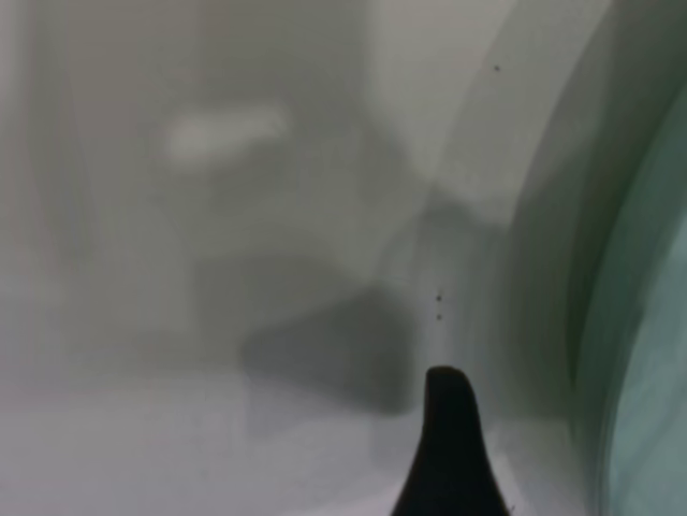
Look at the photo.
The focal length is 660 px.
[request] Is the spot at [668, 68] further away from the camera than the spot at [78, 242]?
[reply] Yes
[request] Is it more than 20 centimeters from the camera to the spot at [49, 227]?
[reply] No
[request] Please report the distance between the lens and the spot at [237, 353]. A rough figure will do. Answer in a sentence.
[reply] Along the camera's viewing axis, the spot at [237, 353] is 12 centimeters out.
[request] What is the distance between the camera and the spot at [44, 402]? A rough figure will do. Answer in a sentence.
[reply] The estimated depth of the spot at [44, 402] from the camera is 11 centimeters.
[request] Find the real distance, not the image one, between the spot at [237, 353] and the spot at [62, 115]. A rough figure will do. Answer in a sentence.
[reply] The direct distance between the spot at [237, 353] and the spot at [62, 115] works out to 5 centimeters.
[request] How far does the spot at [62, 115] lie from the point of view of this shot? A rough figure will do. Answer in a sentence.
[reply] Relative to the camera, the spot at [62, 115] sits at a depth of 9 centimeters.
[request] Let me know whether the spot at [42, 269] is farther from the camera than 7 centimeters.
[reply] Yes
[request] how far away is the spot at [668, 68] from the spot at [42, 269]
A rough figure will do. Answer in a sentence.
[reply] The estimated distance from the spot at [668, 68] to the spot at [42, 269] is 12 centimeters.
